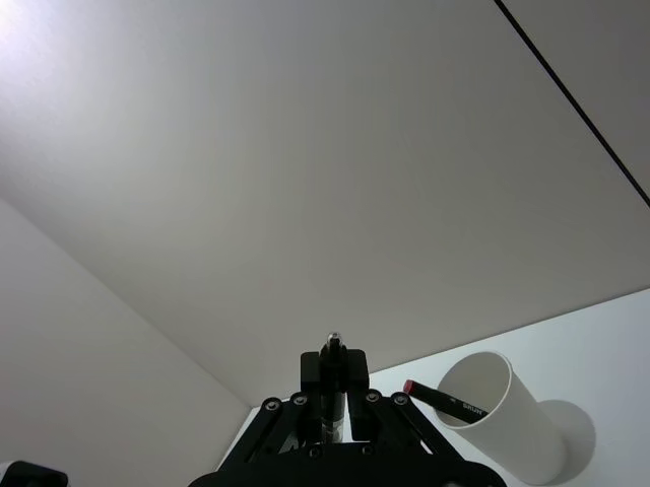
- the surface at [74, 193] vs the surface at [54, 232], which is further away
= surface at [54, 232]
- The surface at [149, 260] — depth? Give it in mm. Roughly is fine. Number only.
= 828
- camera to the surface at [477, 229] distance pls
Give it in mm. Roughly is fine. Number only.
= 492
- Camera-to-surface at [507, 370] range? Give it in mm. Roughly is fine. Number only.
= 378
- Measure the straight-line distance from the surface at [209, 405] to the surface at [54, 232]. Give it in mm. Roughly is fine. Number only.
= 554
